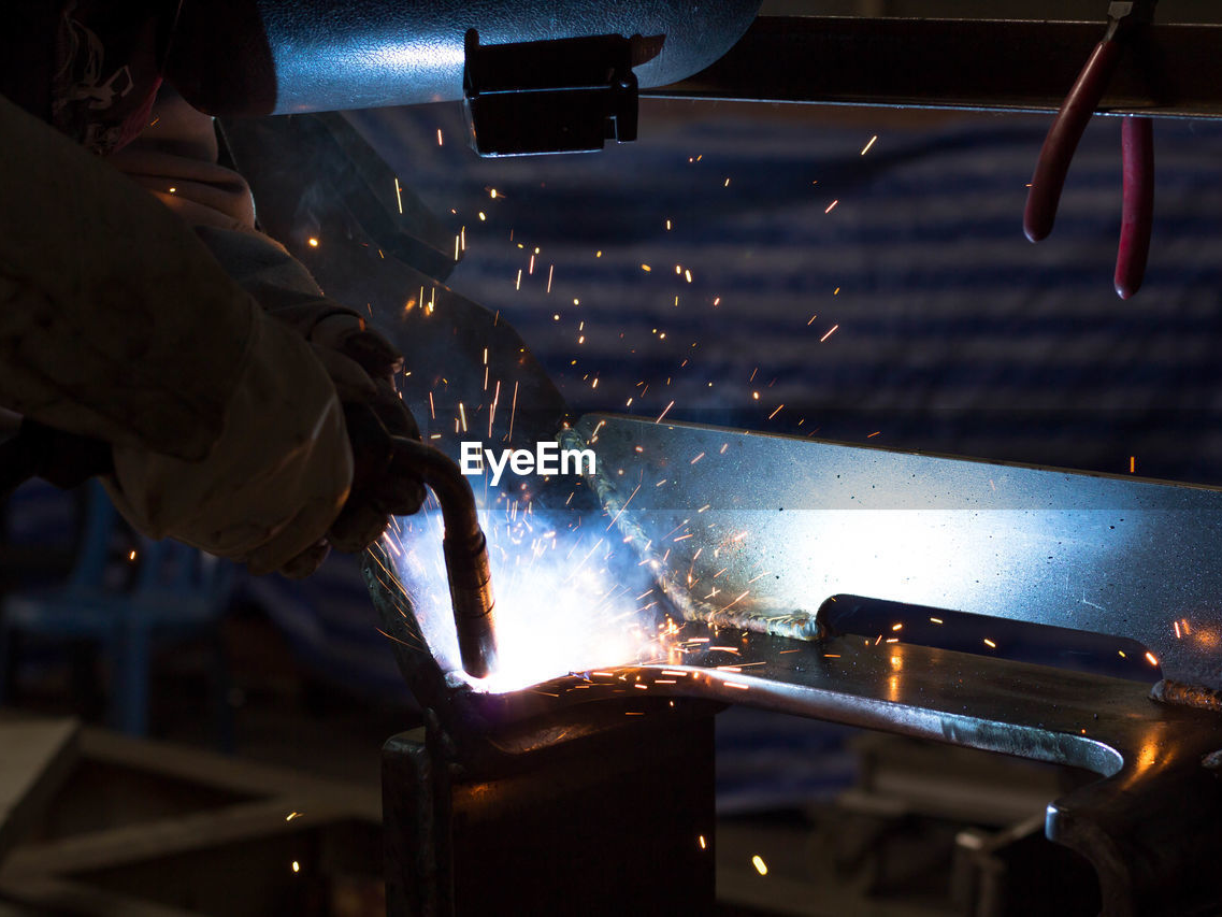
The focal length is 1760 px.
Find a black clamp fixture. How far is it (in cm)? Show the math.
Location: (554, 92)
Opposite edges: (466, 103), (637, 83)
Span in pixels = √((637 - 466)² + (103 - 83)²) = 172 px
Actual span ≈ 10.3 cm
Depth = focal length · actual span / span in pixels = 1760 · 10.3 / 172 = 105.4 cm
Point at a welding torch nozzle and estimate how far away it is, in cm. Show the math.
Location: (457, 549)
Opposite edges: (421, 442), (490, 671)
Span in pixels = √((490 - 421)² + (671 - 442)²) = 239 px
Actual span ≈ 14.7 cm
Depth = focal length · actual span / span in pixels = 1760 · 14.7 / 239 = 108.3 cm
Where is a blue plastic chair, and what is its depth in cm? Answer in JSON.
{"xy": [123, 614], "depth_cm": 314.1}
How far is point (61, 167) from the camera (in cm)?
80.9
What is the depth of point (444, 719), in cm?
111.2
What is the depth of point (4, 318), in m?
0.798
